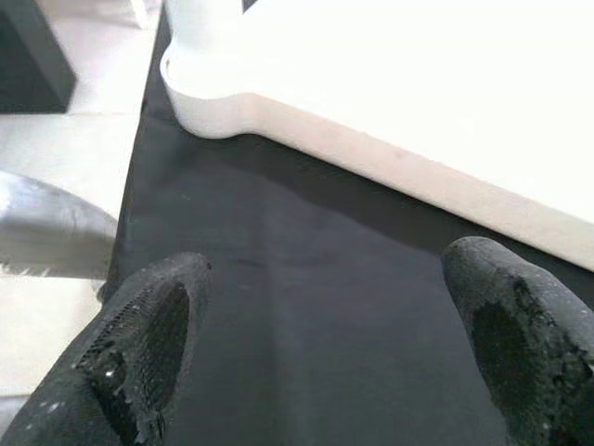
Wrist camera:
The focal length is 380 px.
The estimated depth of the point at column 181, row 348 from the camera is 8 cm.
The Euclidean distance from the point at column 278, row 249 to the point at column 181, row 348 measures 12 cm.
The point at column 484, row 347 appears at a camera distance of 8 cm.
In camera coordinates, the point at column 205, row 108 has a depth of 22 cm.
In the real scene, the point at column 484, row 347 and the point at column 205, row 108 are separated by 19 cm, point to point.
From the viewpoint of this photo, the point at column 278, row 249 is 20 cm away.
As far as I can tell, the point at column 153, row 336 is 7 cm from the camera.
